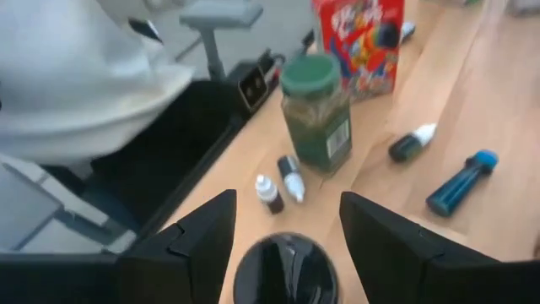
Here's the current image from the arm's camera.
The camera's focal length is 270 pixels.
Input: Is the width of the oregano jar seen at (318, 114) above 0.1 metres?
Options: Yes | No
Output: No
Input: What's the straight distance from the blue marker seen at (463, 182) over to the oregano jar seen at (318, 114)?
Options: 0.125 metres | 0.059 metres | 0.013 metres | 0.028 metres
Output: 0.125 metres
